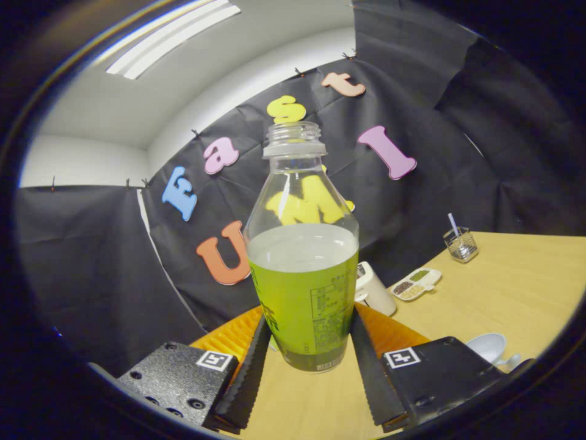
the uncapped bottle located at (303, 269) z distance from camera (cm)	8.3
the point at (342, 154) compared to the compartmented white tray located at (415, 283), nearer	compartmented white tray located at (415, 283)
the point at (164, 222) vs the white mug located at (373, 289) nearer	white mug located at (373, 289)
estimated 3D distance, the uncapped bottle located at (303, 269) to the compartmented white tray located at (415, 283) (cm)	60.1
the point at (339, 292) depth (from camera) (cm)	8.9
the point at (397, 194)-the point at (253, 132) closer to camera	point at (397, 194)
